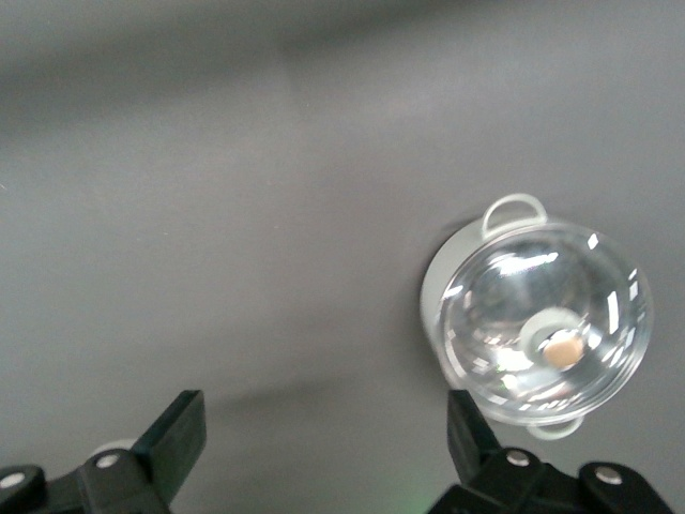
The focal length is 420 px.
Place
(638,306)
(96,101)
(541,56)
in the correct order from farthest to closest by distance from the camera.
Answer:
(96,101), (541,56), (638,306)

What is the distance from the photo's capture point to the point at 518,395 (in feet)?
1.67

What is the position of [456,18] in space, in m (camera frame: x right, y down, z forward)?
(0.143, -0.308, 0.527)

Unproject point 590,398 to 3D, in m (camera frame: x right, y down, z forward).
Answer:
(0.291, 0.167, 0.488)

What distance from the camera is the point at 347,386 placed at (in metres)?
0.64

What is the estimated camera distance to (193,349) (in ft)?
2.10

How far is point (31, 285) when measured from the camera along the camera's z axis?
2.063 feet

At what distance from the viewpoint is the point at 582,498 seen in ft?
0.31

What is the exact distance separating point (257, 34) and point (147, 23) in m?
0.15

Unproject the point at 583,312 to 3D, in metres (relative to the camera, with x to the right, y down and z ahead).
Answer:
(0.319, 0.072, 0.550)

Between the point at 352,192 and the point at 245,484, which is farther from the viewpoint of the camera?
the point at 245,484

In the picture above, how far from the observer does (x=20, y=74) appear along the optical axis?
56.6 cm

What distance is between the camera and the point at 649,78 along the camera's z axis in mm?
531

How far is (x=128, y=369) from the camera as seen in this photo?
652 millimetres

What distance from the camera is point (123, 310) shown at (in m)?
0.63

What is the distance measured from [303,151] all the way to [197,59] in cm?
18.6

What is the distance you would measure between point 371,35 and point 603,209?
0.39m

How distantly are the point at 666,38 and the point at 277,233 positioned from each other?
56.4 cm

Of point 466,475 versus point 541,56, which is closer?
point 466,475

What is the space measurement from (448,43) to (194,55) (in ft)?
1.11

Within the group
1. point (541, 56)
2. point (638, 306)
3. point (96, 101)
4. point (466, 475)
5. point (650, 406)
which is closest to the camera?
point (466, 475)

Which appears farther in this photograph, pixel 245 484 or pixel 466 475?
pixel 245 484

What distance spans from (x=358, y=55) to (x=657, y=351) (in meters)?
0.61
